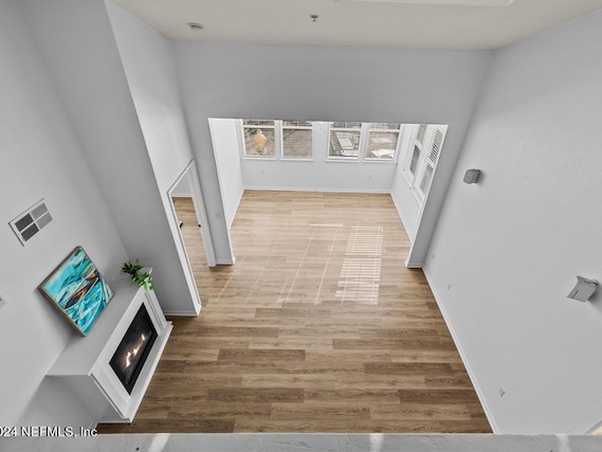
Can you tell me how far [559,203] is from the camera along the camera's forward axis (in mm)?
2169

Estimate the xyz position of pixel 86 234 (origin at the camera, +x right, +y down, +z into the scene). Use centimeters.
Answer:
(-203, 8, 285)

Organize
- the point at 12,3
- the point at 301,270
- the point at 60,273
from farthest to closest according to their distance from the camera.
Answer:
the point at 301,270 > the point at 60,273 > the point at 12,3

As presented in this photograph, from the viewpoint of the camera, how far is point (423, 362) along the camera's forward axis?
356cm

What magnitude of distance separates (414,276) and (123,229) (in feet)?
14.0

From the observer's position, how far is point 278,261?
516 cm

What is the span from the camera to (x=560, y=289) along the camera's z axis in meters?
2.16

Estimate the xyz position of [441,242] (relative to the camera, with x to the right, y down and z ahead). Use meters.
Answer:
(2.15, 0.26, 4.32)

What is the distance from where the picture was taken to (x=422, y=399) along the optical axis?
10.5 ft

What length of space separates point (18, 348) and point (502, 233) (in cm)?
426

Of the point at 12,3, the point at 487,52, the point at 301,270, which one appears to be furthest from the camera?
the point at 301,270

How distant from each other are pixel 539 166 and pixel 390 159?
462 cm

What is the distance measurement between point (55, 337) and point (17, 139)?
162 cm

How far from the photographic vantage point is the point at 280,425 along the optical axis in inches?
119

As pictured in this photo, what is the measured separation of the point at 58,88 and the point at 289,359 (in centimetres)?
351

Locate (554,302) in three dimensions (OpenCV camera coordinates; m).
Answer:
(2.02, 0.61, 2.21)

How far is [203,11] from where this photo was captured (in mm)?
2207

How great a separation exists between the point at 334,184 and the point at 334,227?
1.64 metres

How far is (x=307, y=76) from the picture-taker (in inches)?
131

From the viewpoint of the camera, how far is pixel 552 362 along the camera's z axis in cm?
222

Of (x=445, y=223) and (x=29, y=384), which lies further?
(x=445, y=223)

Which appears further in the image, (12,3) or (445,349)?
(445,349)

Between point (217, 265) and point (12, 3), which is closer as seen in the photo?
point (12, 3)
